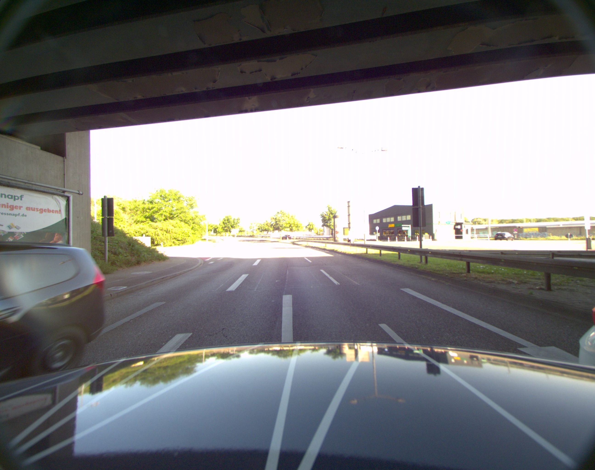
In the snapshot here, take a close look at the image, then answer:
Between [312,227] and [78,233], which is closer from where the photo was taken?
[78,233]

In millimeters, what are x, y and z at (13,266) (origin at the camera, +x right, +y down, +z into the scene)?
(-3010, 303, 2202)

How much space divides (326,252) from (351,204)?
7.37 m

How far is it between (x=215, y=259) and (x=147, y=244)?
651cm

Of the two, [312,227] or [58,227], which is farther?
[312,227]

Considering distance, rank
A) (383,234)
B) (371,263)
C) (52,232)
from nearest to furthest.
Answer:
(52,232) → (371,263) → (383,234)

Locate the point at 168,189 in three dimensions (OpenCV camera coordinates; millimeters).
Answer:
(-33043, -12166, 53007)

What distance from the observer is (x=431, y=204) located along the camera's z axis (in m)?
41.4

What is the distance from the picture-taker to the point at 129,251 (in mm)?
12412

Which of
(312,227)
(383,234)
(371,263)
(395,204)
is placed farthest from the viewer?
(312,227)

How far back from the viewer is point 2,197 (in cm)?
589

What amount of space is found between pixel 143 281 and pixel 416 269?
35.0ft

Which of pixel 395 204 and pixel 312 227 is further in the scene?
pixel 312 227

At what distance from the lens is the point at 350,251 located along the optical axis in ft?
59.0

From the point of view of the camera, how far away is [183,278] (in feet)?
31.0

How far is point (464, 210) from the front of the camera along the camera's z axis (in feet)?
148

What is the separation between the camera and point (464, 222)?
42811 millimetres

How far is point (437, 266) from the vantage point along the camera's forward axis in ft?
29.7

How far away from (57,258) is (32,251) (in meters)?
6.50

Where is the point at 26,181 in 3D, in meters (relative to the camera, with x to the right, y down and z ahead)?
(-8.50, -1.75, 6.52)

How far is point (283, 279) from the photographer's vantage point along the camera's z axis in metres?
8.22

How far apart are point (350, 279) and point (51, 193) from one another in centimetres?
1086

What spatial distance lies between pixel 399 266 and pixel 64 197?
43.5 feet
